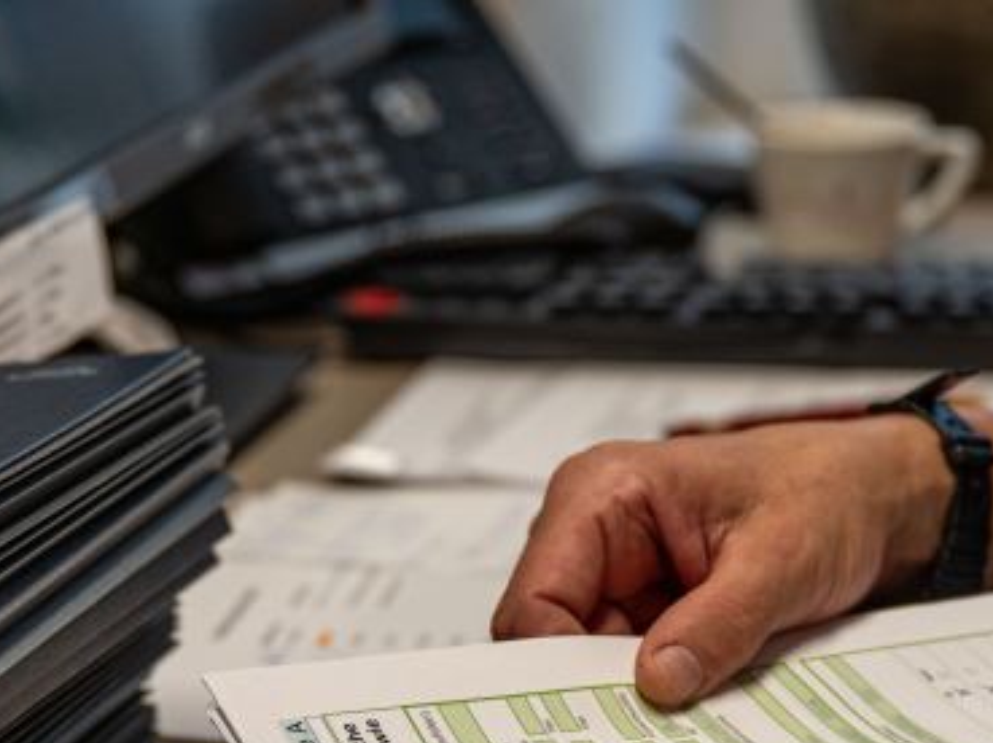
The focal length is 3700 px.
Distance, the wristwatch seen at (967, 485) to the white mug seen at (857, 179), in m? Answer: About 0.60m apart.
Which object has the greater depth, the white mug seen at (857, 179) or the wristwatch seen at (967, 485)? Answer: The white mug is the more distant one.
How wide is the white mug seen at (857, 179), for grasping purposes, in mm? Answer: Best guess: 104mm.
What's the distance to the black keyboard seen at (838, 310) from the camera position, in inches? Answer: Approximately 59in.
